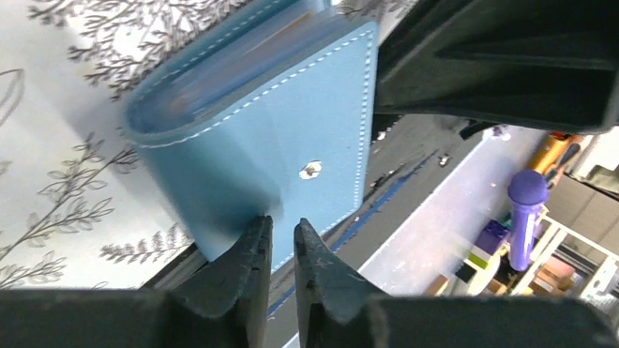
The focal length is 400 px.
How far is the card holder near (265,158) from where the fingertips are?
About 3.3 cm straight-line.
